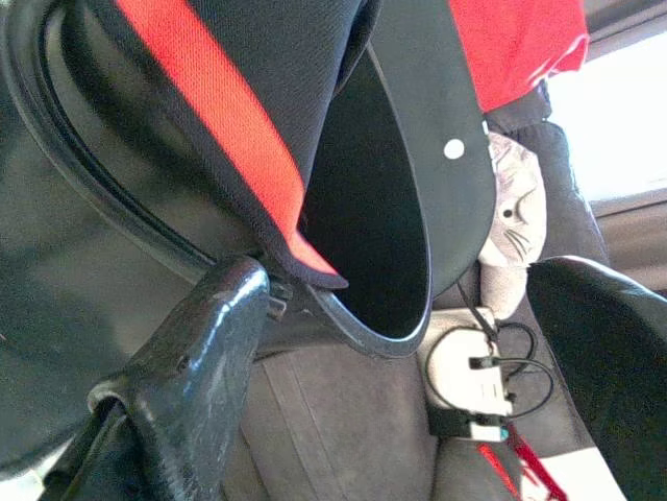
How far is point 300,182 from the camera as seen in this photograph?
0.11 meters

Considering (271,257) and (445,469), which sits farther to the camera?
(445,469)

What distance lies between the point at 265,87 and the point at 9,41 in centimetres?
6.1

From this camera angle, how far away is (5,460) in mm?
309

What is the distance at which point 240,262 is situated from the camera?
91 mm

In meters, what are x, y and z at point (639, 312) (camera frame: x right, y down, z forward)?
(0.050, 0.011, 0.069)

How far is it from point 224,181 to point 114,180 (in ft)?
0.13

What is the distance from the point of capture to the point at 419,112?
1.484 ft

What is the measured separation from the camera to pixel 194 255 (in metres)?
0.12

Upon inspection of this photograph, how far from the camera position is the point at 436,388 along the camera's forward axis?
97.6cm

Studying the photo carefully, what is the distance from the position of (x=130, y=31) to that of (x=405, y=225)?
31.4cm

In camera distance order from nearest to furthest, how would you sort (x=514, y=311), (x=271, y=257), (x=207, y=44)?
(x=207, y=44), (x=271, y=257), (x=514, y=311)

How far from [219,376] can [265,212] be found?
0.05 m

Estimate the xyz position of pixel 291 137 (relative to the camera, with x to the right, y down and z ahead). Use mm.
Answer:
(-11, -28, 109)

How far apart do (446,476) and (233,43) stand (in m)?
1.00

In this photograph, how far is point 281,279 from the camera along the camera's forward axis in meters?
0.12

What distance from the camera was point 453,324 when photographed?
0.94m

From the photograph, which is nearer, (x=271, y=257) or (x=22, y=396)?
(x=271, y=257)

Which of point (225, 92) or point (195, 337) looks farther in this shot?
point (225, 92)

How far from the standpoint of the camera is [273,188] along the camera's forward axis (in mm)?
107

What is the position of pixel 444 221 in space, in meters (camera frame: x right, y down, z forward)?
(0.120, -0.026, 0.461)

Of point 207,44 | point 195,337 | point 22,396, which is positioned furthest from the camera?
point 22,396

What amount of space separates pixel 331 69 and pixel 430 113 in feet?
1.21
